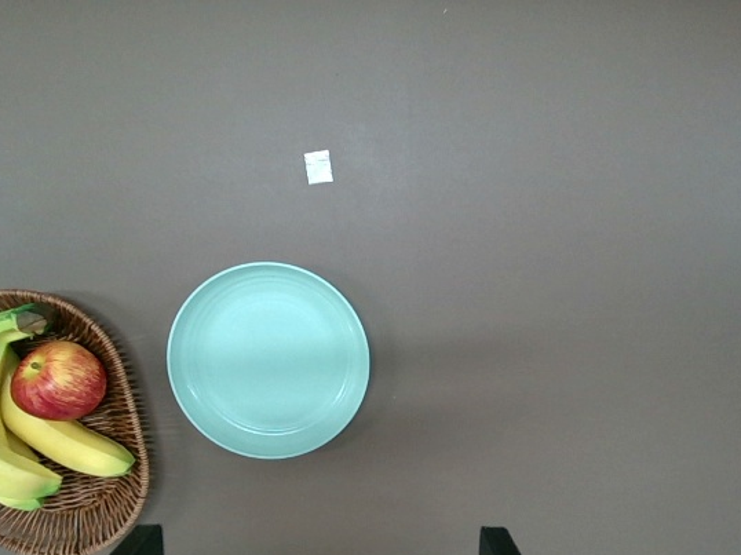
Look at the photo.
Not the pixel distance, the real one: how far is the brown wicker basket at [94, 510] from the red-yellow apple at [59, 382]?
[a] 0.041 m
[b] 0.082 m
[c] 0.166 m
[d] 0.020 m
Answer:
c
What distance is the small paper scrap from the camera at?
[a] 0.286 m
[b] 0.516 m
[c] 0.158 m
[d] 0.088 m
Answer:
b
need distance the pale mint-green plate at [267, 357] to the small paper scrap at [317, 161]
[a] 0.200 m
[b] 0.311 m
Answer:
a
Grasp planning: width of the pale mint-green plate?
[a] 0.080 m
[b] 0.198 m
[c] 0.310 m
[d] 0.126 m
Answer:
b
Please tell me the depth of the red-yellow apple as seen from the camera.
[a] 0.925 m
[b] 0.241 m
[c] 0.472 m
Answer:
c
